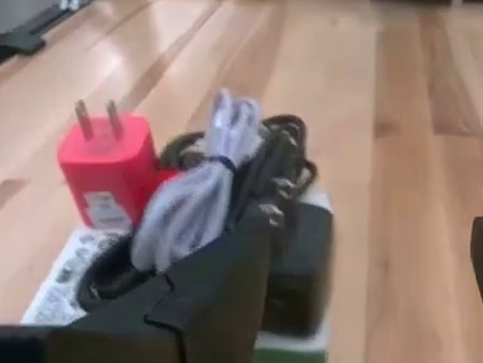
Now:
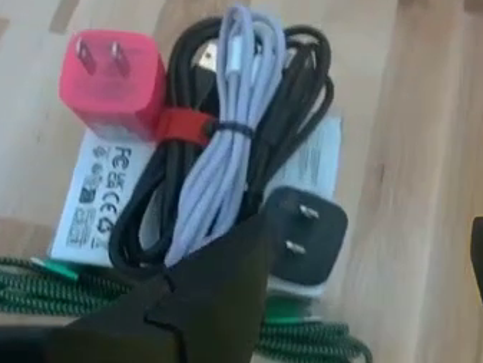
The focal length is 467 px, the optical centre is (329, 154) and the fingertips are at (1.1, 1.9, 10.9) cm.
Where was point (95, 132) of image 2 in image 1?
[84, 219]
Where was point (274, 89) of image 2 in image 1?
[254, 147]
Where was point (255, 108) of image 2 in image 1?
[236, 150]
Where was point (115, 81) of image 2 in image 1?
[108, 142]
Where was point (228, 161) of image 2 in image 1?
[207, 176]
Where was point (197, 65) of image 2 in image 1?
[186, 153]
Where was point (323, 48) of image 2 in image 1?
[301, 130]
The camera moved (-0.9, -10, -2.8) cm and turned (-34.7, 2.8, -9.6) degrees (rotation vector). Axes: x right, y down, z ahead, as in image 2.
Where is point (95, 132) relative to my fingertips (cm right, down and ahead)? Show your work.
Same point in image 1: (84, 219)
Lens distortion: small
Corrected for the turn = (84, 219) rotated by (34.7, -2.8, 9.6) degrees = (34, -138)
Disparity in y = -138 - 132 = -270 px
Pixels from centre = -138 - 154 = -292 px
Depth = (focal length * move down - pixels from centre * move ahead) / disparity = (467 * (-10) - (-292) * (-2.8)) / (-270) = (-4670 - 817.6) / (-270) = -5487.6 / (-270) = 20.3 cm
Right of the camera = (x - centre x) * depth / focal length = (95 - 329) * 20.3 / 467 = -10.2 cm
Down from the camera = (y - centre y) * depth / focal length = (132 - 154) * 20.3 / 467 = -1.0 cm
Offset = (right, down, depth) - fingertips = (-10.2, -1.0, 20.3) - (1.1, 1.9, 10.9) = (-11.3, -2.9, 9.4) cm
Is that point where the fingertips would close? no
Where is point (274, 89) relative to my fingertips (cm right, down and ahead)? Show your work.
Same point in image 1: (254, 147)
Lens distortion: small
Corrected for the turn = (254, 147) rotated by (34.7, -2.8, 9.6) degrees = (240, -200)
Disparity in y = -200 - 89 = -289 px
Pixels from centre = -200 - 154 = -354 px
Depth = (focal length * move down - pixels from centre * move ahead) / disparity = (467 * (-10) - (-354) * (-2.8)) / (-289) = (-4670 - 991.2) / (-289) = -5661.2 / (-289) = 19.6 cm
Right of the camera = (x - centre x) * depth / focal length = (274 - 329) * 19.6 / 467 = -2.3 cm
Down from the camera = (y - centre y) * depth / focal length = (89 - 154) * 19.6 / 467 = -2.7 cm
Offset = (right, down, depth) - fingertips = (-2.3, -2.7, 19.6) - (1.1, 1.9, 10.9) = (-3.4, -4.6, 8.7) cm
Is that point where the fingertips would close? no
